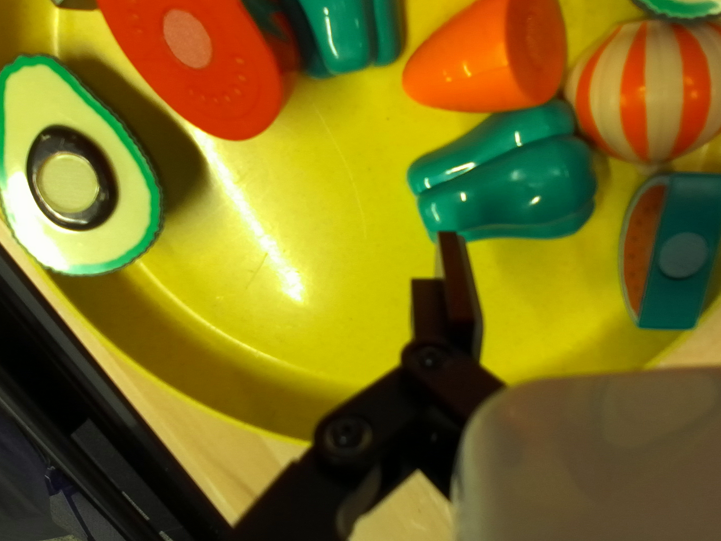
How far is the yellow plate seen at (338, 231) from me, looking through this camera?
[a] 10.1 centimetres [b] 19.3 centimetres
[b]
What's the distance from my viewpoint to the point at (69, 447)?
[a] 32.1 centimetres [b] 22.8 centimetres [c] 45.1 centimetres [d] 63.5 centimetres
[b]
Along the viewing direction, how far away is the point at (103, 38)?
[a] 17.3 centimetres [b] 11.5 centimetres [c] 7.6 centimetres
[a]
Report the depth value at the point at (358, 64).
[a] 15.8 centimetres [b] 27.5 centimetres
[a]
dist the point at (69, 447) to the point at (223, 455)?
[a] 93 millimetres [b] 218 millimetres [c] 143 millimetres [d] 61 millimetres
[d]
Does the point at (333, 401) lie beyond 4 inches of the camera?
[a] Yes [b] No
[a]
